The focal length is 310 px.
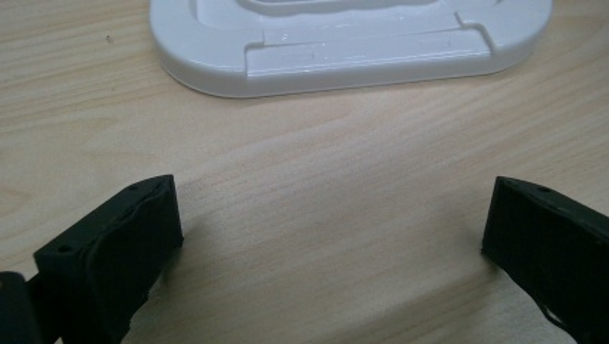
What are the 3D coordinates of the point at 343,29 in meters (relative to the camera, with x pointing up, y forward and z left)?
(0.057, 0.125, -0.017)

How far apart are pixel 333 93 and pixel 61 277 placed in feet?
0.326

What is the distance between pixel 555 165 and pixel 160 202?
5.07 inches

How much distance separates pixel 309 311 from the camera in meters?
0.088

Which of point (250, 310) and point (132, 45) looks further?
point (132, 45)

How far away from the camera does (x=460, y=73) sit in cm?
12.3

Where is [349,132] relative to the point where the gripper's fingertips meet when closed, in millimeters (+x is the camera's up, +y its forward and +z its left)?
(21, 2, -6)

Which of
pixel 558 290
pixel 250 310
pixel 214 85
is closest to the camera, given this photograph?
pixel 558 290

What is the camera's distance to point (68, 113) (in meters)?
0.118

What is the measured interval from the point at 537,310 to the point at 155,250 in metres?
0.105

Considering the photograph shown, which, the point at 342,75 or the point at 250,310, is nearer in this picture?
the point at 250,310

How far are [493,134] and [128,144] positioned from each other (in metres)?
0.134

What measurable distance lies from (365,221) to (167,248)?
0.192 feet

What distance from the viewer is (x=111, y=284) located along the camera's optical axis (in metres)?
0.061

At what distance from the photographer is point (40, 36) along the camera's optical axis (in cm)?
13.7

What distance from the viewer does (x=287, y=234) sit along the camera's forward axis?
0.098 meters

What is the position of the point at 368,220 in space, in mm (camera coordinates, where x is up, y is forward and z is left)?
(-16, 100, -21)

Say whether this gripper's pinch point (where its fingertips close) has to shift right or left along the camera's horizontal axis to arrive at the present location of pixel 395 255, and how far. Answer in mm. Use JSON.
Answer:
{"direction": "right", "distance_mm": 18}

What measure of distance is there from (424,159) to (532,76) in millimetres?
64

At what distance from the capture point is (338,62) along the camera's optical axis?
4.53 inches

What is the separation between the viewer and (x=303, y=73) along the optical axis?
114 millimetres

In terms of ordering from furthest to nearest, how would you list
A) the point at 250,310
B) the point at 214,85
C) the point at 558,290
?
the point at 214,85, the point at 250,310, the point at 558,290

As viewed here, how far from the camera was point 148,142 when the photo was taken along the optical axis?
11.3cm

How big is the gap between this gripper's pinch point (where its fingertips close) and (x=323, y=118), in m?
0.027

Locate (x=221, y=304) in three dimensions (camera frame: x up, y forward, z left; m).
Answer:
(-0.038, 0.089, 0.023)

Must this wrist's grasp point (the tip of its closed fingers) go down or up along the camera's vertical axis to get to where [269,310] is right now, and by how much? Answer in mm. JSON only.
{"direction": "down", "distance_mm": 33}
